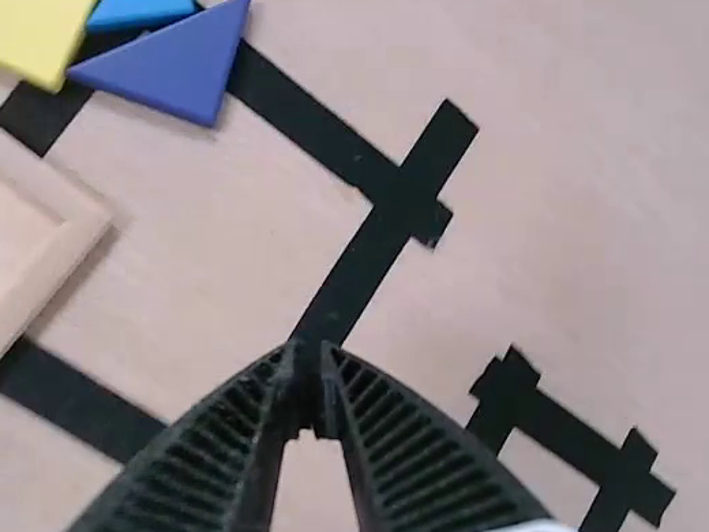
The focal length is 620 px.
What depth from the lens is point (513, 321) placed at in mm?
253

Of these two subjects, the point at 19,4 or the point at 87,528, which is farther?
the point at 19,4

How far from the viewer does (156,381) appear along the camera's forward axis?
21.0 cm

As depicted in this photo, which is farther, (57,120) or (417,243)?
(417,243)

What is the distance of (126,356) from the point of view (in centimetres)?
20.7

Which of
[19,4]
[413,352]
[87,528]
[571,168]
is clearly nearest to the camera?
[87,528]

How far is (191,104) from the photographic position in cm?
21.1

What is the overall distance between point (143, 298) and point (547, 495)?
17.9cm

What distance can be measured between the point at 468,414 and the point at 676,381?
4.07 inches

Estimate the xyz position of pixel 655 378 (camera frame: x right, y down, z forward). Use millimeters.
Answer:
(132, 50, 272)

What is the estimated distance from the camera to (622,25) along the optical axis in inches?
10.78

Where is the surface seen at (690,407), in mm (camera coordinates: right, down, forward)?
(151, 63, 277)

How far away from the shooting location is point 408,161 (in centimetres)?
24.1

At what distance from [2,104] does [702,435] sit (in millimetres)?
308

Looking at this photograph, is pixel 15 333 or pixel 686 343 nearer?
pixel 15 333

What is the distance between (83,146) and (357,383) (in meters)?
0.14

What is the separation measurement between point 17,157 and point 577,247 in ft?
0.70

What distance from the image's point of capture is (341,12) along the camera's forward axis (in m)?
0.24

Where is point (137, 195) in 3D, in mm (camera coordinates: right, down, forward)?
(-73, -24, 211)

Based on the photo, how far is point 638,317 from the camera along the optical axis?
0.27 metres

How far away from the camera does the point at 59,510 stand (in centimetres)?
19.9

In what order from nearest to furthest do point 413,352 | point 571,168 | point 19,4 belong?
point 19,4, point 413,352, point 571,168
